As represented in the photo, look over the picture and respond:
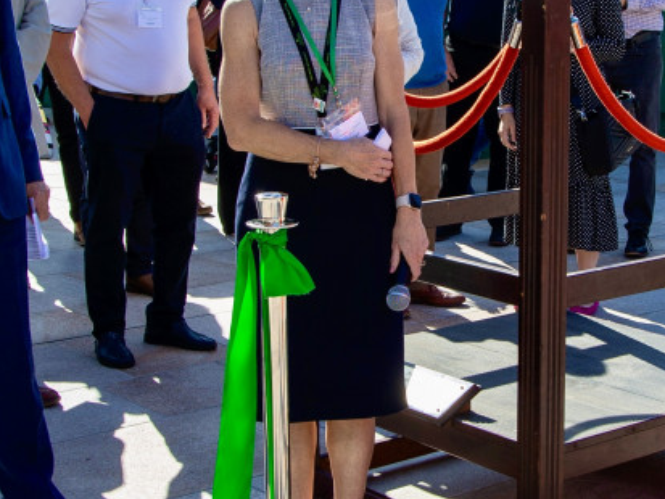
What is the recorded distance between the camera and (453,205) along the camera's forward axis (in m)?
4.28

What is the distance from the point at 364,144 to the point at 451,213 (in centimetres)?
113

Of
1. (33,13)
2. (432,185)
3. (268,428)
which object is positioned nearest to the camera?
(268,428)

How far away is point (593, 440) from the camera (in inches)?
142

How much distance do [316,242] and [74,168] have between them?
4.44m

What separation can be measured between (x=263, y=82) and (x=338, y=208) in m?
0.34

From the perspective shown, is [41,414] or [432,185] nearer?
[41,414]

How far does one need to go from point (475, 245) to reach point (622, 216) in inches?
50.7

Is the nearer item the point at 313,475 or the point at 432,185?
the point at 313,475

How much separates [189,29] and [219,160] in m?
2.08

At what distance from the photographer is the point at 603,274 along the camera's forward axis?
3547 millimetres

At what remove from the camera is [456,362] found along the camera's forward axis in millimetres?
4325

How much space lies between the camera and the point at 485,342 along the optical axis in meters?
4.59

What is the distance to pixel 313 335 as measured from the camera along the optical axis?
3.35m

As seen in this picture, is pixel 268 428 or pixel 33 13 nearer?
pixel 268 428

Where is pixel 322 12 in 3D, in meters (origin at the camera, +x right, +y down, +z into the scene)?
(-0.02, -0.54, 3.26)

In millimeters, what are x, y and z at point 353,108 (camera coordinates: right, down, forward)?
(49, -323, 3289)

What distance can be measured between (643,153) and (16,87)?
419 centimetres

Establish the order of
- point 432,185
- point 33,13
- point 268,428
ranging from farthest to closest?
1. point 432,185
2. point 33,13
3. point 268,428

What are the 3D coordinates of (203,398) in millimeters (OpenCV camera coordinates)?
(-455, 530, 5220)

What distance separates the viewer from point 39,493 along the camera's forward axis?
3.68m

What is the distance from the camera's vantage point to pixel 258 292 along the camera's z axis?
3.21m

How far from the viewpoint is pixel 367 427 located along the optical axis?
3.50m
